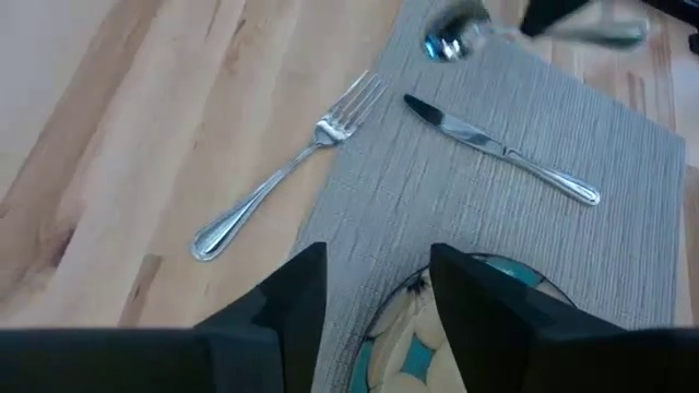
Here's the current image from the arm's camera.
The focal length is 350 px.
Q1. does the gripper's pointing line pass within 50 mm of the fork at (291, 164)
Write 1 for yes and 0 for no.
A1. 0

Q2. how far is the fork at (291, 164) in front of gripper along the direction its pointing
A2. 6.8 in

